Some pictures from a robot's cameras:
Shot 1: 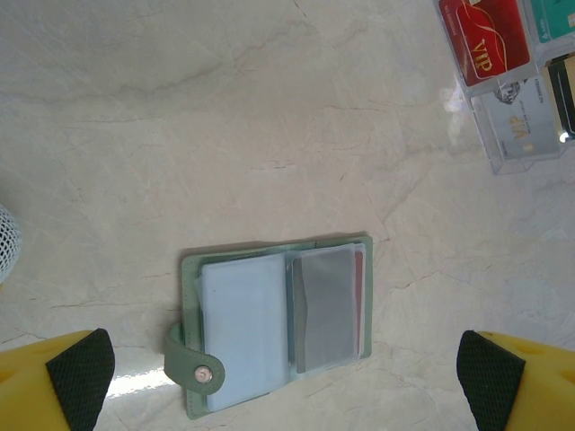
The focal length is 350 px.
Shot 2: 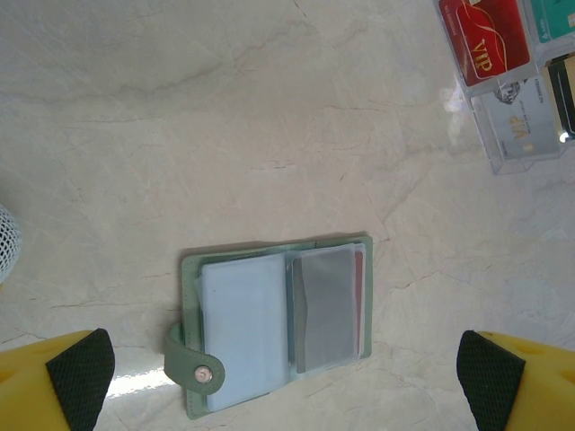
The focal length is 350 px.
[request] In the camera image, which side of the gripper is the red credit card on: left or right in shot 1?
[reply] Right
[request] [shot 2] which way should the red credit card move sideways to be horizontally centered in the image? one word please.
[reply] Left
